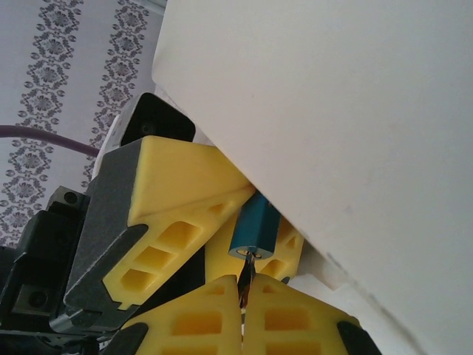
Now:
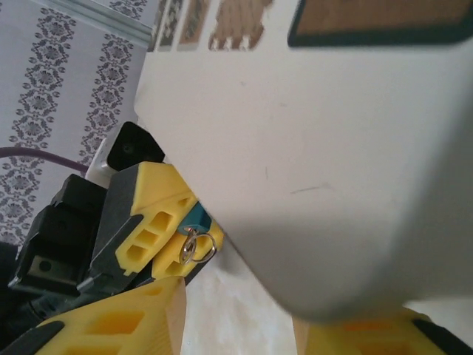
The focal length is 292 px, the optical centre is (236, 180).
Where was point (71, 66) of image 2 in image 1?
[82, 35]
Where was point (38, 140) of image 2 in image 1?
[49, 115]
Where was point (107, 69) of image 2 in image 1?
[121, 38]
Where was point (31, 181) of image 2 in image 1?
[42, 160]
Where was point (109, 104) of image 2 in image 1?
[123, 78]
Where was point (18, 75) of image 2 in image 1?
[25, 44]
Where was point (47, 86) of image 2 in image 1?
[57, 56]
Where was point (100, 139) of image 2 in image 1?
[113, 115]
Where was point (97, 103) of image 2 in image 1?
[110, 76]
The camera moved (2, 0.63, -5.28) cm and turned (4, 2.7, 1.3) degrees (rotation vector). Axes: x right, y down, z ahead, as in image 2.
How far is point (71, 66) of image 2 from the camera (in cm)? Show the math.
Same point in image 1: (82, 35)
Lens distortion: small
Corrected for the turn = (82, 35) rotated by (-4, -2.7, -1.3) degrees = (66, 60)
Parallax in y = 60 - 66 = -6 px, too small to triangulate
Depth by eye ≈ 67.4 cm
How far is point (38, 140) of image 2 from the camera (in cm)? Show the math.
Same point in image 1: (49, 115)
Lens distortion: small
Corrected for the turn = (49, 115) rotated by (-4, -2.7, -1.3) degrees = (30, 139)
Parallax in x = 30 - 38 = -8 px, too small to triangulate
Depth by eye ≈ 63.5 cm
